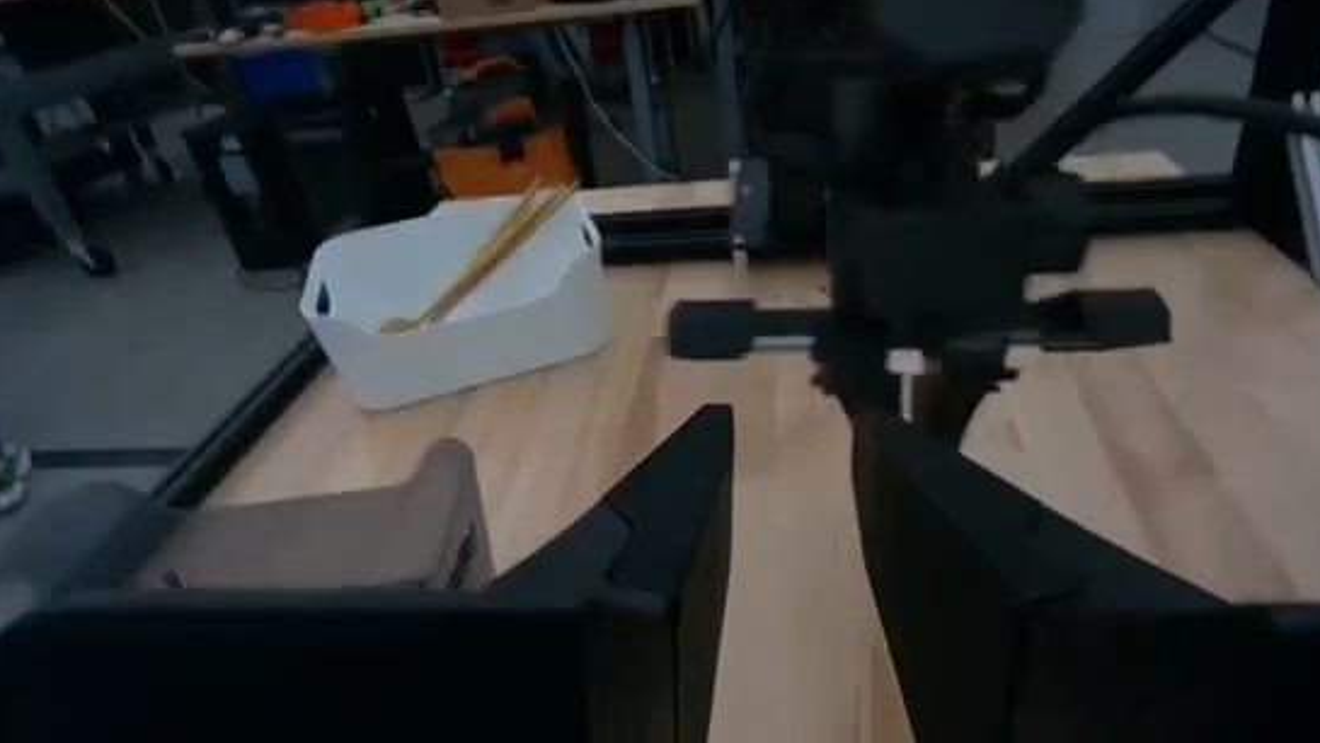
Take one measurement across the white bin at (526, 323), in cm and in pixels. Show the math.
Real size ≈ 18.5 cm
Opposite edges: (314, 334), (599, 256)
Size in the image = sqrt((599 - 314)^2 + (334 - 256)^2) = 295 px
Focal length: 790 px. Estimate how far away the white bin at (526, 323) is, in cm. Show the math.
Depth = focal length * real size / size in the image = 790 * 18.5 / 295 = 49.5 cm
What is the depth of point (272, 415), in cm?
52.7
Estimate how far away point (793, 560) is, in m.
0.381
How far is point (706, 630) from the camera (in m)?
0.078
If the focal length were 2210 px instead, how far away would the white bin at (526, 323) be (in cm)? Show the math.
Depth = focal length * real size / size in the image = 2210 * 18.5 / 295 = 138.6 cm
